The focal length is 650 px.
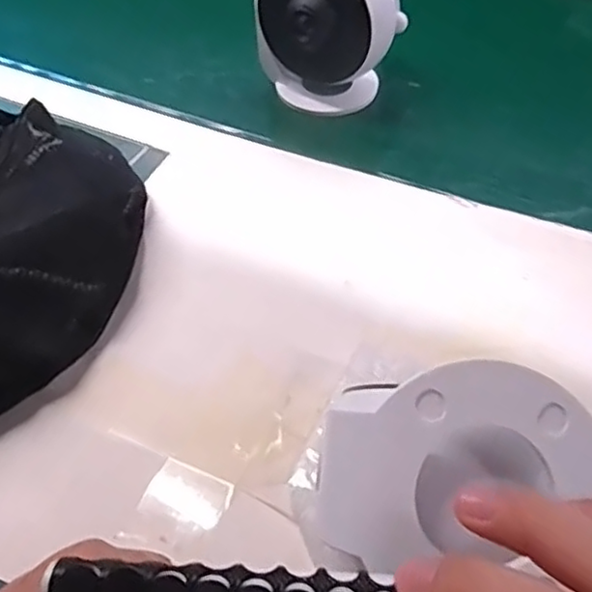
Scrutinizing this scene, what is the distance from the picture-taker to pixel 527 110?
0.556m

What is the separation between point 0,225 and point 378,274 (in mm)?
242

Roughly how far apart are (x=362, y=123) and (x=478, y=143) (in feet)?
0.341

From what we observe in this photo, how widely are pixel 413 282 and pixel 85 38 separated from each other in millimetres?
747

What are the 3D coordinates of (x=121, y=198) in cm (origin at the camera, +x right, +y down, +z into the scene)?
(-12.4, -7.1, 47.3)

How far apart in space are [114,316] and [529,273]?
0.283 m

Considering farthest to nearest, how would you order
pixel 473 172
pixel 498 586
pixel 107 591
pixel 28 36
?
pixel 28 36, pixel 473 172, pixel 107 591, pixel 498 586

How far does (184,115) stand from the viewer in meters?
0.579

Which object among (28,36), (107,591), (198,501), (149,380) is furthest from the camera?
(28,36)

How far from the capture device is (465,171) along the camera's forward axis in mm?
516

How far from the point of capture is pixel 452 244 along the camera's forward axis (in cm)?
46.3

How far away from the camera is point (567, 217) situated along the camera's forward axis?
48.3cm

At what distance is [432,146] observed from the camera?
539 mm

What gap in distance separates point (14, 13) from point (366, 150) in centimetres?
67.1

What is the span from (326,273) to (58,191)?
0.187m

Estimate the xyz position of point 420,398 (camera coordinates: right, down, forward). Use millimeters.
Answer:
(44, 36, 227)

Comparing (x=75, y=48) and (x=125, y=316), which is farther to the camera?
(x=75, y=48)

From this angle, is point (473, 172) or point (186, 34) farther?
point (186, 34)

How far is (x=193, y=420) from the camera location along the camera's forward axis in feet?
1.266

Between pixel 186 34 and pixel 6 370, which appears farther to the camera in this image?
pixel 186 34

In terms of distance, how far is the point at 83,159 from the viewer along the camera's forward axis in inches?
18.50

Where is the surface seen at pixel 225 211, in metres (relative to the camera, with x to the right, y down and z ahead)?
(-0.052, -0.064, 0.492)

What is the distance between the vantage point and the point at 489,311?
1.399ft
